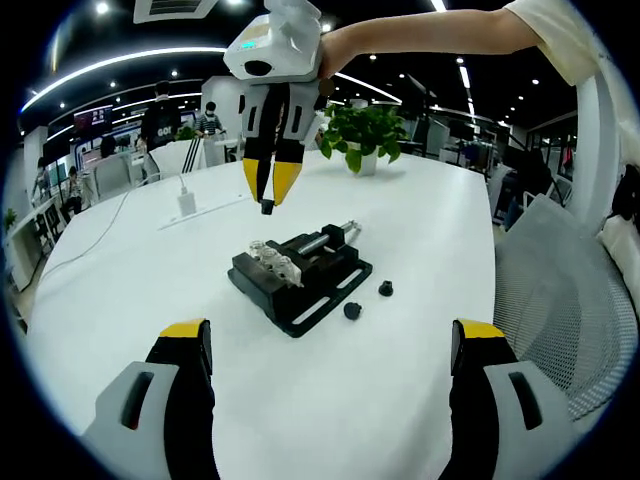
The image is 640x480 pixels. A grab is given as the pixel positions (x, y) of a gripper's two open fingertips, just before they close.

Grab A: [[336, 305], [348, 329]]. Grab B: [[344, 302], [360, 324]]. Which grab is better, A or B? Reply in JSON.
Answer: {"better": "B", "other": "slips"}

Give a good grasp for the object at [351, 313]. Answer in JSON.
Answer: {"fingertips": [[333, 309], [370, 315]]}

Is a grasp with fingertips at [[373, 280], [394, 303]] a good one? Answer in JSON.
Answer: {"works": true}

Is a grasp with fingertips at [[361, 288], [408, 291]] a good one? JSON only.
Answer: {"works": true}

